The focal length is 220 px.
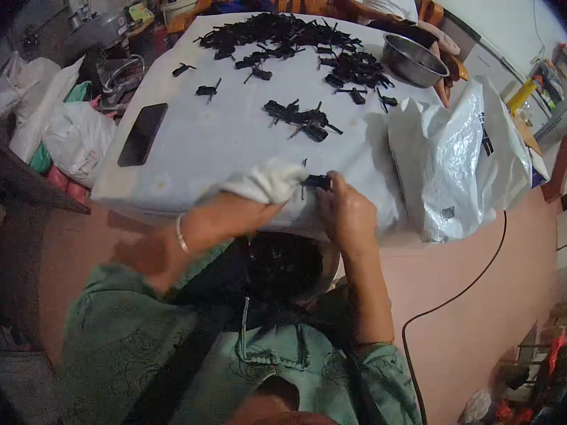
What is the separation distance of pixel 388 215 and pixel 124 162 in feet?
1.71

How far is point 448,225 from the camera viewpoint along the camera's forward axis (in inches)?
12.19

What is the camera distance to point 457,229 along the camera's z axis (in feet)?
1.03

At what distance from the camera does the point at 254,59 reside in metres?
0.46

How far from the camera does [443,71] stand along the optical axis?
0.52m

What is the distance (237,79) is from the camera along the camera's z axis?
1.441ft

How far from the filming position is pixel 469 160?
272 millimetres

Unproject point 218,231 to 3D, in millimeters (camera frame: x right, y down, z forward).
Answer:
(-76, 22, 245)

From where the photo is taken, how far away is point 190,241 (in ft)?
0.79

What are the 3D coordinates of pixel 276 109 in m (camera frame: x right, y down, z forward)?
(-0.014, -0.206, 0.403)

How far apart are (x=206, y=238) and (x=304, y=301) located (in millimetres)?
341

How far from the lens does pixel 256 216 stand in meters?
0.26

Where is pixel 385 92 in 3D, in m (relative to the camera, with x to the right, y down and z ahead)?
(0.265, -0.311, 0.456)

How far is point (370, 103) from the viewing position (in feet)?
1.45
